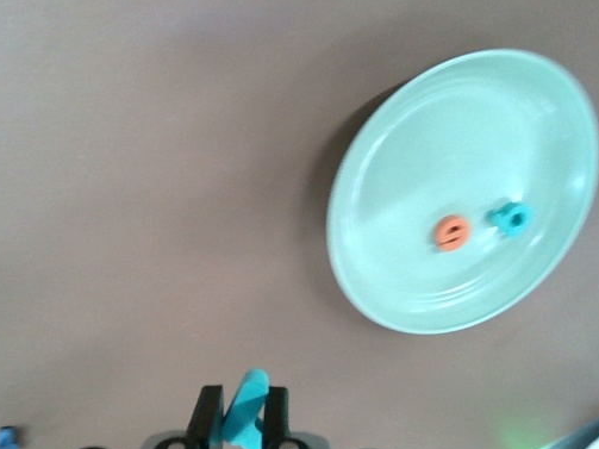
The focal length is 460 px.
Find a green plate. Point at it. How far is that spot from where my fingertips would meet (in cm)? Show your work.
Where the fingertips would meet: pixel (246, 414), depth: about 16.4 cm
Green plate: pixel (492, 129), depth: about 31.0 cm
Forward = object depth - fingertip depth = 31.0 - 16.4 = 14.6 cm
Right of the fingertips: about 15.7 cm
Down from the fingertips: about -14.0 cm
Total distance = sqrt(forward^2 + right^2 + down^2) = sqrt(14.6^2 + 15.7^2 + (-14.0)^2) = 25.6 cm
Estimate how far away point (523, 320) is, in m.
0.405
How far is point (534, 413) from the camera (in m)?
0.469
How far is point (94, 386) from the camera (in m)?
0.337
